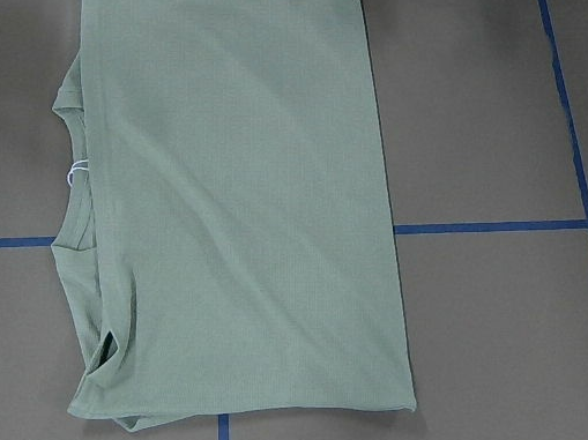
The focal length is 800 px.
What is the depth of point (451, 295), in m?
0.82
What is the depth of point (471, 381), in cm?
78.3
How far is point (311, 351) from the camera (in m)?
0.76
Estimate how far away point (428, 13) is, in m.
0.96
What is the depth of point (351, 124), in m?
0.88
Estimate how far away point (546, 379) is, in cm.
78.4
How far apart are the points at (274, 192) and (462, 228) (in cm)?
20.4
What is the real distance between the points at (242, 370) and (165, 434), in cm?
9.2
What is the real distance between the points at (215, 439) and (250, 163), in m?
0.28
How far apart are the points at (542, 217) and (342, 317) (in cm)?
24.9
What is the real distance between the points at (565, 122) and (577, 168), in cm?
5.5
